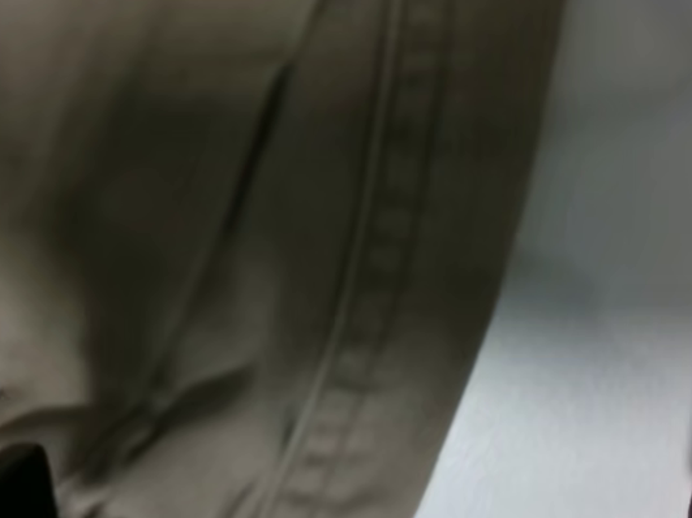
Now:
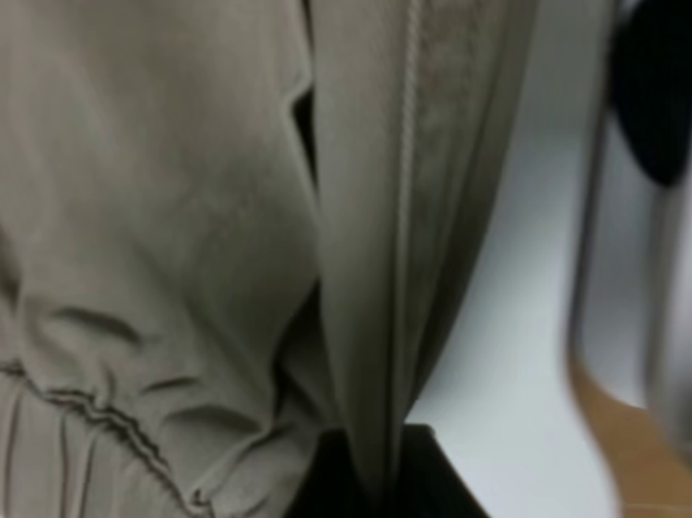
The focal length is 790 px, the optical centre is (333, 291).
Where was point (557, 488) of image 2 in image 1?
out of view
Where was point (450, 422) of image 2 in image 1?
out of view
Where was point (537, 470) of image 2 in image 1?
out of view
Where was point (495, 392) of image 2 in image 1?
out of view
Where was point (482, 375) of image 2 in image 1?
out of view
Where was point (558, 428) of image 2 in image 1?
out of view
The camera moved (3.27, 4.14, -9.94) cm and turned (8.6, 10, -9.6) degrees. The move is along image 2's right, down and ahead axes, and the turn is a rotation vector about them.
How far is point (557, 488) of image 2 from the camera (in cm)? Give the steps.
Same point in image 1: out of view, so can't triangulate
Depth by eye ≈ 23.5 cm
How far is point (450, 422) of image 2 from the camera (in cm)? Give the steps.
Same point in image 1: out of view, so can't triangulate
Depth by eye ≈ 23.2 cm
